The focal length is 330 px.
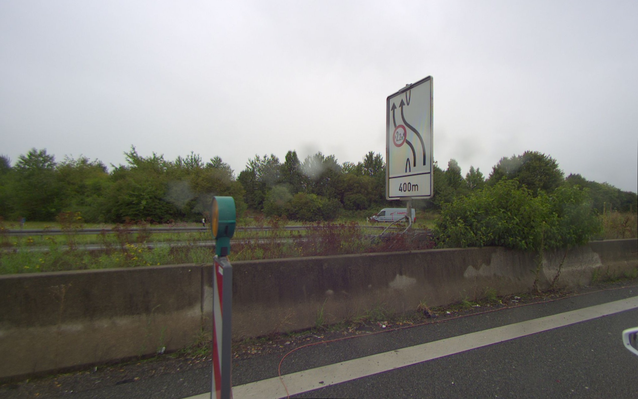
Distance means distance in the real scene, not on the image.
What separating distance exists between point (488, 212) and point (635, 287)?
10.6ft

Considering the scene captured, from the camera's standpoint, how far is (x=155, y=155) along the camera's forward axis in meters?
34.6

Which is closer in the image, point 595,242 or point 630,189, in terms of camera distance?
point 595,242

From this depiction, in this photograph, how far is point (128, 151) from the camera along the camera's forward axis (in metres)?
33.3

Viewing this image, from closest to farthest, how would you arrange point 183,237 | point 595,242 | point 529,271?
point 529,271, point 595,242, point 183,237

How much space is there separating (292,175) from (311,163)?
4666 mm

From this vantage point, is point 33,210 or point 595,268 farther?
point 33,210

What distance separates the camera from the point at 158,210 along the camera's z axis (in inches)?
1212

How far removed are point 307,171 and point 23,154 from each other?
41.5 metres

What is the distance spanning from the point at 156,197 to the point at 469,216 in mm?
30905

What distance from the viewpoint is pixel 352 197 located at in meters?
59.1

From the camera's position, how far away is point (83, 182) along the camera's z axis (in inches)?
1375

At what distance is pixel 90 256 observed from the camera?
4194 mm

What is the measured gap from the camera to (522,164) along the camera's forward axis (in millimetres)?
60915

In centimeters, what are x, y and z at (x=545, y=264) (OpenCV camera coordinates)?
(424, 114, 620)

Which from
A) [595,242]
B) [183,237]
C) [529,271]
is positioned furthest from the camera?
[183,237]

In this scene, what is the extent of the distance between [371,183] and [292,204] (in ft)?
83.7

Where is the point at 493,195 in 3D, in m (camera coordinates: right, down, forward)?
(3.19, -0.12, 6.06)

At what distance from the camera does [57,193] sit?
34.4 meters

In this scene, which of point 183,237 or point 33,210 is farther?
point 33,210

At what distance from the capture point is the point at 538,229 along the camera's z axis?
5661 mm

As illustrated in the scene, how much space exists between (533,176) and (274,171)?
157 feet

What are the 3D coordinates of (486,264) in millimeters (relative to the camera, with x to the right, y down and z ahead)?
(2746, 1003, 5446)
